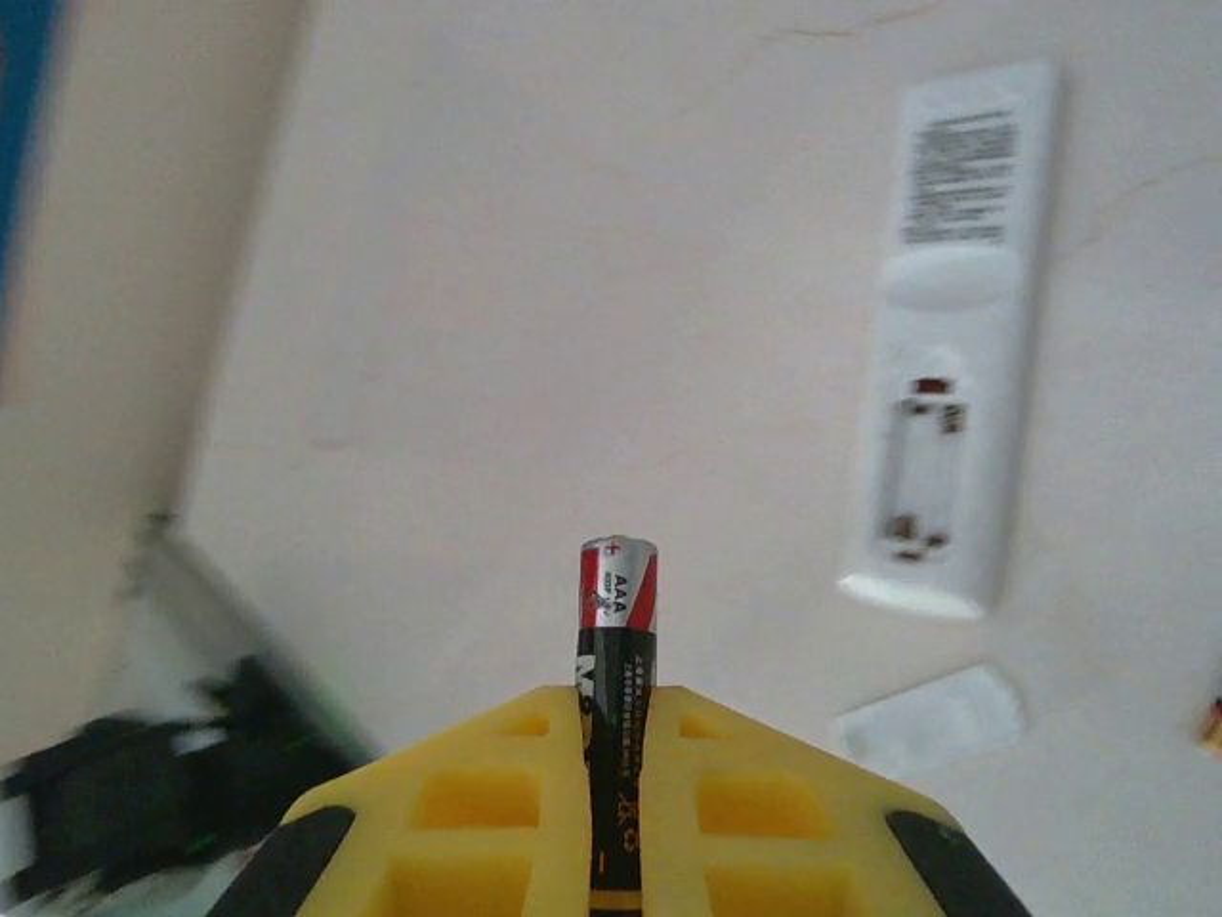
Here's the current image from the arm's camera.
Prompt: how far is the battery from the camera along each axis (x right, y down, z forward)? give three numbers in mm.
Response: (1, 22, 88)

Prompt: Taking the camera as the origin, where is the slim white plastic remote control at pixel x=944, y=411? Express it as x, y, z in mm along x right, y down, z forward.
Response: (109, -15, 242)

